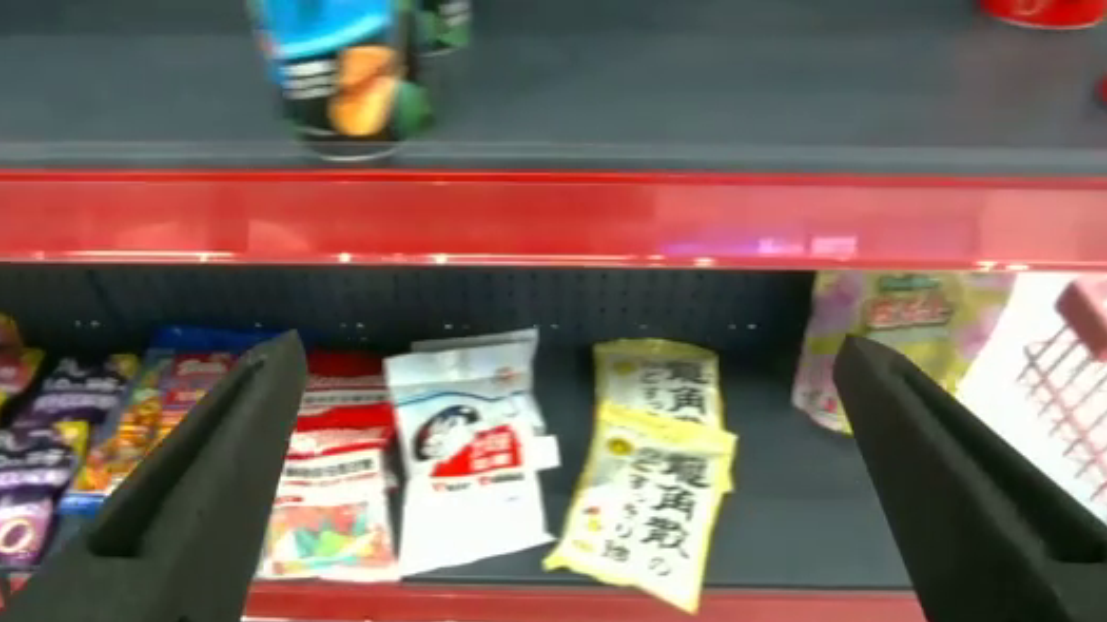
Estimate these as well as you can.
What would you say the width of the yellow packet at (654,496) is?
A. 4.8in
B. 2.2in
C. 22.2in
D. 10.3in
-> A
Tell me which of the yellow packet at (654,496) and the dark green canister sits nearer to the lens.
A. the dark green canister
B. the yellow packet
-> A
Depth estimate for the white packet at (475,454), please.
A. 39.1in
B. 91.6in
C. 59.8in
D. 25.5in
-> D
